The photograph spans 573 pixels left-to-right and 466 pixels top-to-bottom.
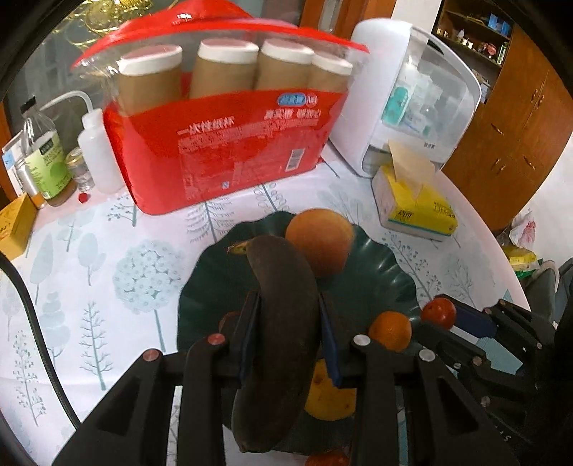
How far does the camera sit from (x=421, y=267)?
0.271m

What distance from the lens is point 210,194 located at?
26.2cm

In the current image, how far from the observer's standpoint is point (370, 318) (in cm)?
21.0

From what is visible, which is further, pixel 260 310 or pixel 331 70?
pixel 331 70

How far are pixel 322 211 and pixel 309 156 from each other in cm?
14.6

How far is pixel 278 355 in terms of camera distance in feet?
0.295

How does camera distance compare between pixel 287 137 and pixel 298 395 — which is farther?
pixel 287 137

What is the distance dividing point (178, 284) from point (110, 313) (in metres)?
0.087

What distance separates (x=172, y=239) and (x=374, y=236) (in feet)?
0.853

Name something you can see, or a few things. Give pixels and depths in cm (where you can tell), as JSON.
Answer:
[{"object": "white storage box", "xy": [405, 100], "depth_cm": 24.1}, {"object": "yellow tin", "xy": [14, 226]}, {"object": "yellow fruit", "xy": [330, 398], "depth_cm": 12.3}, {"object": "dark green plate", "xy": [380, 272], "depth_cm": 23.8}, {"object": "yellow tissue box", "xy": [415, 204], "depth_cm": 26.6}]

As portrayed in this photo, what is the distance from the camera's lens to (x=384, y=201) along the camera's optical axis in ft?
0.987

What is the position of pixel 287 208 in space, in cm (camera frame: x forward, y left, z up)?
(29.0, -0.2, 4.6)

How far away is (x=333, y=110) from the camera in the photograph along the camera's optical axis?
0.781ft

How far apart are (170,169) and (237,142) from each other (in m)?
0.076

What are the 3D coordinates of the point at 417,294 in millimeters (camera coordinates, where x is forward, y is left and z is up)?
(244, -173, -68)

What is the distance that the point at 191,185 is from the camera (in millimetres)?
231

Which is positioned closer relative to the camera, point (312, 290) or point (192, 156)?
point (312, 290)

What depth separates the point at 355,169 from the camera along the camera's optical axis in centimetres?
35.2
